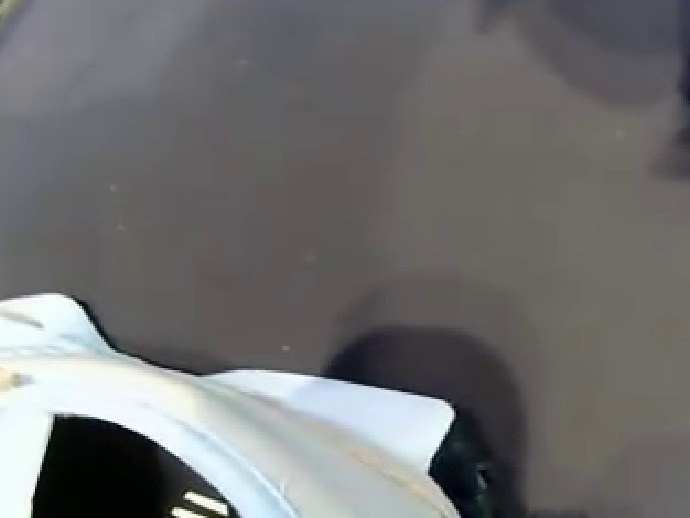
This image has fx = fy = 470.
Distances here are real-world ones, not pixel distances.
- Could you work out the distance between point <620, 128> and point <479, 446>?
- Approx. 129 millimeters
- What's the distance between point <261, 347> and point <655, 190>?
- Approx. 151 millimeters
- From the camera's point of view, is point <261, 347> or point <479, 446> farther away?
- Point <261, 347>
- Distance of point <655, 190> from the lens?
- Approx. 142 millimeters
